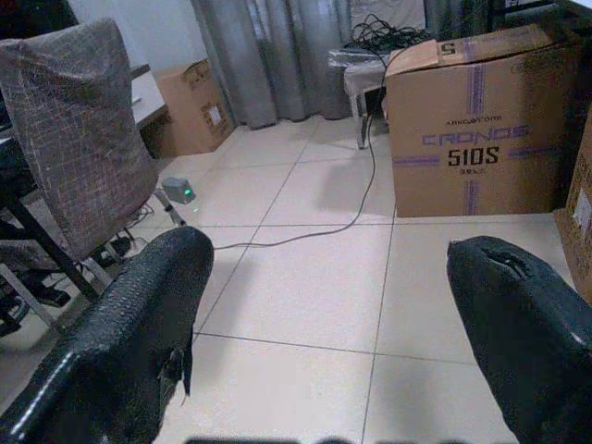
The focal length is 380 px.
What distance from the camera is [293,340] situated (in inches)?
41.54

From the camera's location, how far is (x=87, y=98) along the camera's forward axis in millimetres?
858

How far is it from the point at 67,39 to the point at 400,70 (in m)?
0.811

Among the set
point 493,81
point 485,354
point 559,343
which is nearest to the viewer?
point 559,343

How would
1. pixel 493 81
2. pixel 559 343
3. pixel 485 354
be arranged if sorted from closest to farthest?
pixel 559 343
pixel 485 354
pixel 493 81

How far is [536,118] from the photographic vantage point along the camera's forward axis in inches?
39.40

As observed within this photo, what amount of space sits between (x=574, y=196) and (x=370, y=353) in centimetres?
65.9

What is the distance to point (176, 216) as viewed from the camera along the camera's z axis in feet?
4.229

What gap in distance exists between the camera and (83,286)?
3.347 ft

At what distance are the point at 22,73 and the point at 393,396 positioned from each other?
1.037 m

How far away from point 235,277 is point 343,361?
1.663 ft

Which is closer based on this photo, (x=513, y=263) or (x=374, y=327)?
(x=513, y=263)

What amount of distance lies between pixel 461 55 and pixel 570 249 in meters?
0.624

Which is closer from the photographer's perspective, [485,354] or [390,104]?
[485,354]

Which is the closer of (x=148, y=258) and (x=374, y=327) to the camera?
(x=148, y=258)

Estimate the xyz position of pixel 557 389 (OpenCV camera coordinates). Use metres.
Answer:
(0.043, 0.028, 0.063)

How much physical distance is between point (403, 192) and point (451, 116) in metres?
0.302

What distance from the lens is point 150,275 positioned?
73 mm

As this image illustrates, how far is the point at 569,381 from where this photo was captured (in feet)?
0.199

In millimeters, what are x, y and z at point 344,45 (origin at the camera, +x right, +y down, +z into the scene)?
(210, -799, 1711)

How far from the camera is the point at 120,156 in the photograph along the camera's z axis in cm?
101.6

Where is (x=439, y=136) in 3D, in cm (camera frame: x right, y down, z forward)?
(41.5, -25.0, 110.5)

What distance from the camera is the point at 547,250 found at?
1.077 metres
